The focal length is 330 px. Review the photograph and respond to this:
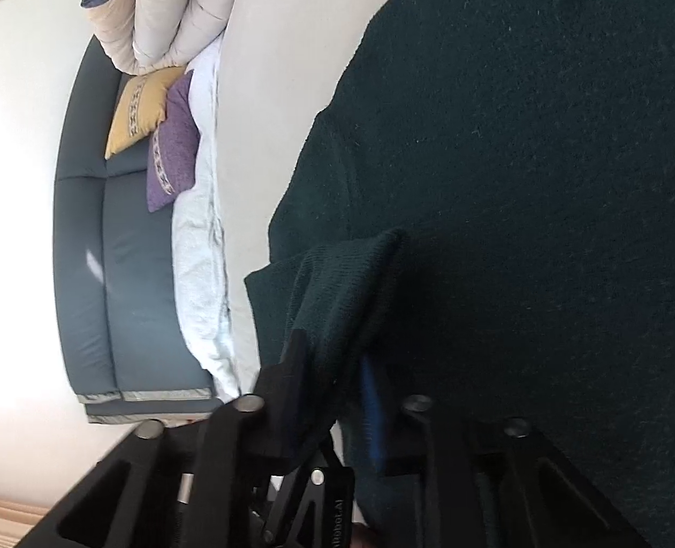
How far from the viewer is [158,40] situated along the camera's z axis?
86.0cm

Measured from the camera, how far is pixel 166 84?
1109 millimetres

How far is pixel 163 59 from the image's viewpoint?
101.8 cm

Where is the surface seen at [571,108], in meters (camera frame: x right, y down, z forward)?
(0.073, -0.050, 0.073)

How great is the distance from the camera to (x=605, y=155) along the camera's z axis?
6.8cm

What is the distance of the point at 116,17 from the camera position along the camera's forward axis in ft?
2.255

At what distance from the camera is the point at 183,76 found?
1.077 meters

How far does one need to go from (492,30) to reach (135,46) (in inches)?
55.12

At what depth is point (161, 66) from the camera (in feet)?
3.542

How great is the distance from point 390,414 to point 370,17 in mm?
203

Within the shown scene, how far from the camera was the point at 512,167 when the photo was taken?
9.9 cm

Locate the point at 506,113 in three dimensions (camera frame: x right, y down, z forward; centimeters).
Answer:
(6.0, -5.6, 9.6)

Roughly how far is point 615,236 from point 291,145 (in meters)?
0.273

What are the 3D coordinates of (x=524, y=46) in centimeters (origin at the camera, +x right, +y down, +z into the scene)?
(6.5, -7.7, 8.0)

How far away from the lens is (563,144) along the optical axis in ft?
0.261

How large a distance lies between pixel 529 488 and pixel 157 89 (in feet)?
5.169
